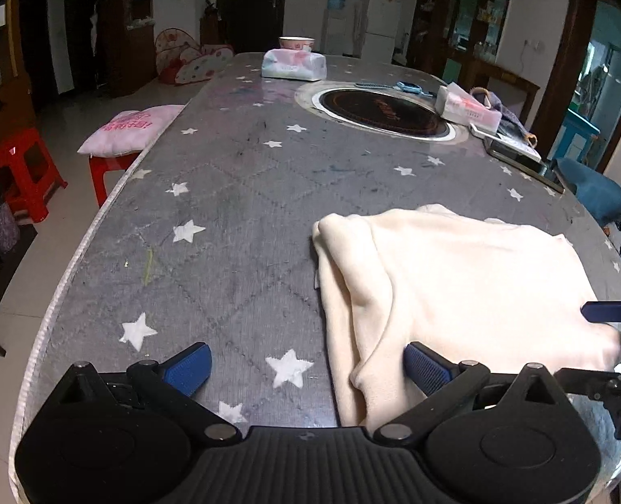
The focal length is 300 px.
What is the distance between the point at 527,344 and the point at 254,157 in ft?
0.969

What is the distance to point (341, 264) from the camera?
0.176 metres

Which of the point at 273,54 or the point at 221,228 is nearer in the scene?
the point at 221,228

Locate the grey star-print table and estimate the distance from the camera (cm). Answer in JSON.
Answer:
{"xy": [234, 199], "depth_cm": 24.9}

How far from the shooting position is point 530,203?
0.317 metres

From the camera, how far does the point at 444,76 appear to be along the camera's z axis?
3.505 metres

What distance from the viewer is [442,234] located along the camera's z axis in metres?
0.206

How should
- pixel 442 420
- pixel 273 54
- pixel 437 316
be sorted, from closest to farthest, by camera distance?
pixel 442 420, pixel 437 316, pixel 273 54

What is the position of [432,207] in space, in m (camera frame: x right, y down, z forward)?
(0.109, -0.041, 0.252)

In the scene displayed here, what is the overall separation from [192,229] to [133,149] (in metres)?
0.686

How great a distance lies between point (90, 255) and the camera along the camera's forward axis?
7.56 inches

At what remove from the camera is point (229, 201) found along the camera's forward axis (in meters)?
0.246

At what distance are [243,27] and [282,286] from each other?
4.743 m

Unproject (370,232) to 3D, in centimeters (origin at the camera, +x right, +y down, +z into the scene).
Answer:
(4.0, -1.3, 19.7)

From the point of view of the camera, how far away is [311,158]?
310mm

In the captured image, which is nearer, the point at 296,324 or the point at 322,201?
the point at 296,324

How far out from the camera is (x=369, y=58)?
3727 millimetres

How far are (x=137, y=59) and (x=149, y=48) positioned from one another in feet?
0.962
